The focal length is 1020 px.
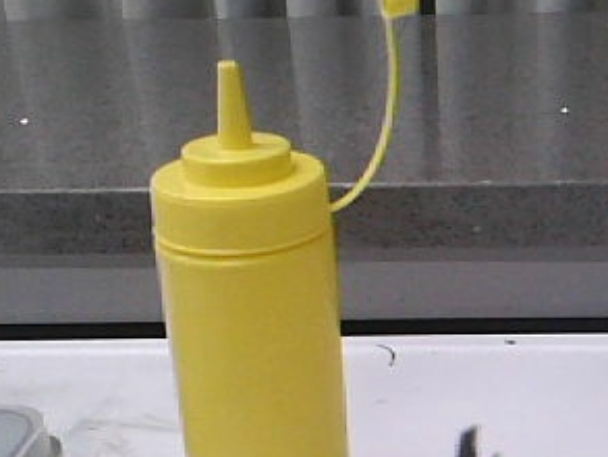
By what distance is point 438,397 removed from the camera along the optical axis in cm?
53.0

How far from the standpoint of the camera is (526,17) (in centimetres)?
110.3

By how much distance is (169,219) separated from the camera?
35.0 cm

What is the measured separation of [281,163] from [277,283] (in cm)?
4.2

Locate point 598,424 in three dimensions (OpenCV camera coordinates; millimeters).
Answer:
(145, 97, 490)

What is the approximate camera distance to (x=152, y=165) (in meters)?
0.639

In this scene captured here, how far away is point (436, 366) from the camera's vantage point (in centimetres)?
56.2

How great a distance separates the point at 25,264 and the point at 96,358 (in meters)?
0.070

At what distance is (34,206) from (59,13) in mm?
704

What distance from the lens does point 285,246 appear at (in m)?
0.348

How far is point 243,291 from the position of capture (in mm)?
348

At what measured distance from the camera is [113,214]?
0.597 meters

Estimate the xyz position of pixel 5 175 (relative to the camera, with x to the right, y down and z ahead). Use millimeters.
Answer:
(-175, -31, 639)

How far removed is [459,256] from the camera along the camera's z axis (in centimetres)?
58.1

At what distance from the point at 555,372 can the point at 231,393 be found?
0.243 m

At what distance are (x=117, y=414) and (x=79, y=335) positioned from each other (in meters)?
0.113

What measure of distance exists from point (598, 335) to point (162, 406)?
24.9cm

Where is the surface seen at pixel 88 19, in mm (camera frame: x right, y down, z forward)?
(-245, -239, 1236)
